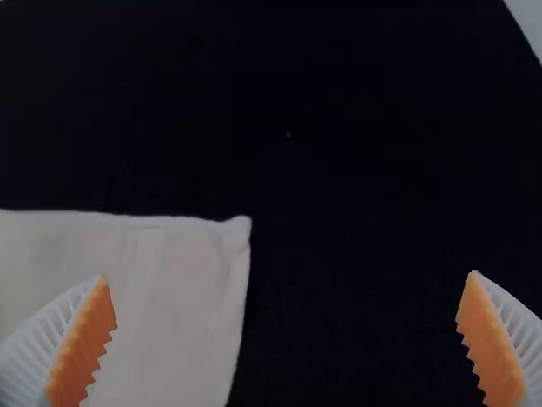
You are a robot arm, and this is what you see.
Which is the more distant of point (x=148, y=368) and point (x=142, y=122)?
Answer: point (x=142, y=122)
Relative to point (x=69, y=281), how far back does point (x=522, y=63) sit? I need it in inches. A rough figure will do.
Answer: 4
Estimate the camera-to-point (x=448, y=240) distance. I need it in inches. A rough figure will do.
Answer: 11
